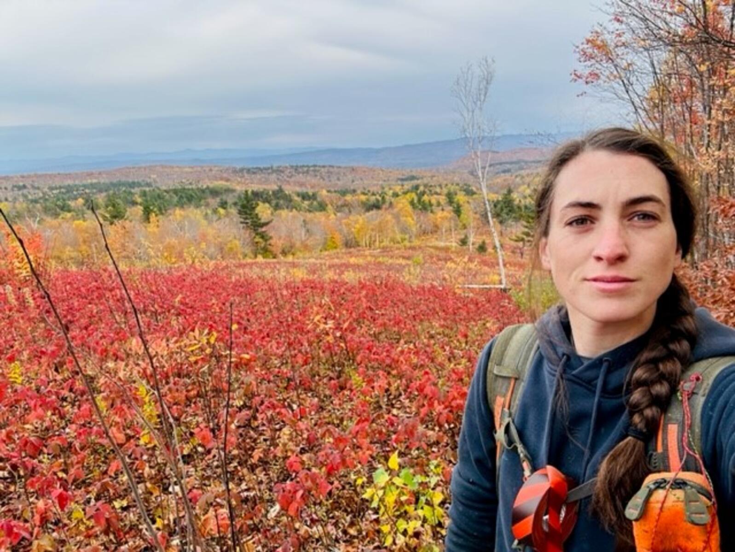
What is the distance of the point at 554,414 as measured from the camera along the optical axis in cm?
113

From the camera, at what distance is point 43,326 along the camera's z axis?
26.1 ft

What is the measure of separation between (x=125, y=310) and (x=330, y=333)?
5.33m

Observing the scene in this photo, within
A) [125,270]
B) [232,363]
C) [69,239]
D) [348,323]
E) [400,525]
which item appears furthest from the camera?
[69,239]

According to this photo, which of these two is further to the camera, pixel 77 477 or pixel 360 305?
pixel 360 305

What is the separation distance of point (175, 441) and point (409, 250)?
46.3 metres

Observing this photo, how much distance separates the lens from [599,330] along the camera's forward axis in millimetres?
1098

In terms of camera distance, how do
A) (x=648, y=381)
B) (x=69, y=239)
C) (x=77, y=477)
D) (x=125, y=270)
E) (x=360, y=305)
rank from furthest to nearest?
(x=69, y=239)
(x=125, y=270)
(x=360, y=305)
(x=77, y=477)
(x=648, y=381)

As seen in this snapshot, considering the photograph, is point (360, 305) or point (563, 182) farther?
point (360, 305)

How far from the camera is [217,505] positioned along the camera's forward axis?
3.47 metres

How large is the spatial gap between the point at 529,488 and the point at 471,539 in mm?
470

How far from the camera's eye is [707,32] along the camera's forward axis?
4273 mm

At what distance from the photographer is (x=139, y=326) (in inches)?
41.8

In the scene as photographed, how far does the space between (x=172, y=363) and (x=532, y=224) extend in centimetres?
518

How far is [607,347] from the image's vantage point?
1104 mm

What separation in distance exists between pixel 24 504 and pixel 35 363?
3797 millimetres

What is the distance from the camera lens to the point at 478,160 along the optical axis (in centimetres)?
1864

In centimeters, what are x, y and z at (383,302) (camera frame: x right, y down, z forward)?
(36, 59, 1130)

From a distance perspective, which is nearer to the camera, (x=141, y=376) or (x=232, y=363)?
(x=141, y=376)

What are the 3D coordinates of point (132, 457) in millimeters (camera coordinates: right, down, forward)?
(-1955, 1509, 4164)

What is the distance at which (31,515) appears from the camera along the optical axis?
319 cm

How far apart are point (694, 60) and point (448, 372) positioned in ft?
28.5

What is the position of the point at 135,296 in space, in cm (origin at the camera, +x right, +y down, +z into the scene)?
(-492, 43, 1059)
